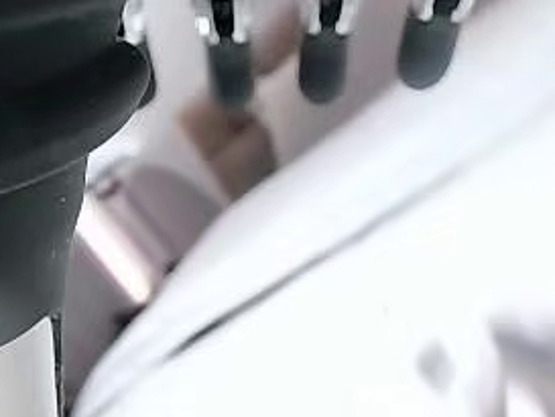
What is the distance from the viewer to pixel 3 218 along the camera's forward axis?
0.204 ft

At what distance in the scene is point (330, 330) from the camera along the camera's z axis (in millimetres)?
493

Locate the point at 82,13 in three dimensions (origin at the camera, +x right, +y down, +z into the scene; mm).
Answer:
(-18, -18, 59)

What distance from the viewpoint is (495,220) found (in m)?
0.481

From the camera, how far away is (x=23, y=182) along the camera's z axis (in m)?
0.058

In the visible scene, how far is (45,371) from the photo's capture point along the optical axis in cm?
8.0

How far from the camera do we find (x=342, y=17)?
15.9cm

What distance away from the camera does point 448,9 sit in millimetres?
166

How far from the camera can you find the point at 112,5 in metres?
0.061

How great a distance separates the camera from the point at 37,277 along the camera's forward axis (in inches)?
2.72
